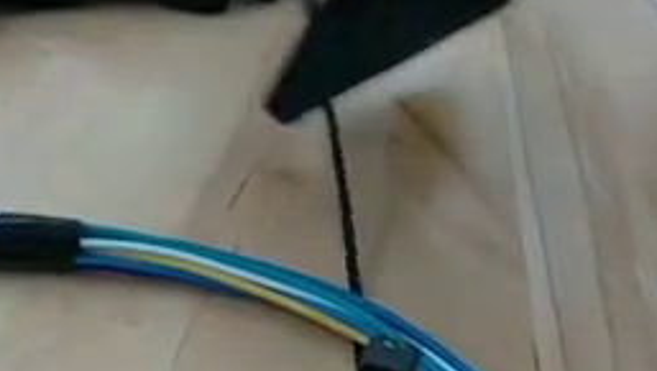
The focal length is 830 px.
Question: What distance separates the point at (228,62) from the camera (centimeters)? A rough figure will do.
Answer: 35 centimeters

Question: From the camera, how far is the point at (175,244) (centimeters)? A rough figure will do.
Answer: 23 centimeters

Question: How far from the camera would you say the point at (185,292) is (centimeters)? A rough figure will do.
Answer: 23 centimeters

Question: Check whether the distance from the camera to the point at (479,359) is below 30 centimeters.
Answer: Yes

